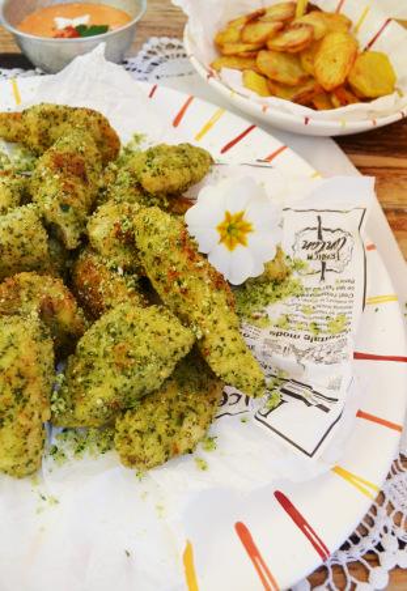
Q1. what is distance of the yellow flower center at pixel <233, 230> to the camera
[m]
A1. About 0.381 m.

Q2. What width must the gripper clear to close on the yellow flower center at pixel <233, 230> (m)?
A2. roughly 0.015 m

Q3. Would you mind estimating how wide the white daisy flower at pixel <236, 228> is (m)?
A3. The white daisy flower at pixel <236, 228>: about 0.034 m.

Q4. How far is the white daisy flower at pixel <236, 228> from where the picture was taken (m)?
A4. About 0.381 m from the camera.

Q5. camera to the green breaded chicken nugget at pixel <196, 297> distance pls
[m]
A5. It's roughly 0.360 m from the lens.

